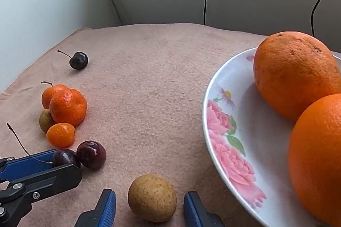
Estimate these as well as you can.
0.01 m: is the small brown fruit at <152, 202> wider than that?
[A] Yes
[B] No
A
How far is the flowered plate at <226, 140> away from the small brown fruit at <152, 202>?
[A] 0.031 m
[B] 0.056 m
B
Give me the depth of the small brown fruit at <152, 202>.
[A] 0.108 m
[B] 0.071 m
A
